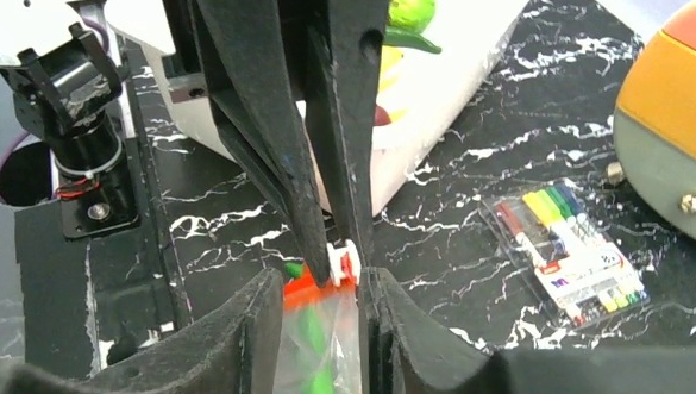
Of point 101,271 and point 604,25, the lower depth value goes to point 101,271.
The straight-line distance between point 22,345 and point 101,271 is 8 centimeters.
Along the camera's viewing axis, point 22,345 is 41 centimeters out.
Looking through the camera, point 531,114 is about 63 centimeters away.
From where the picture was taken, point 480,307 is about 45 centimeters away.
From the viewpoint, point 461,172 is farther than point 76,86 by approximately 13 centimeters.
The distance of point 461,172 from point 76,86 is about 38 centimeters.
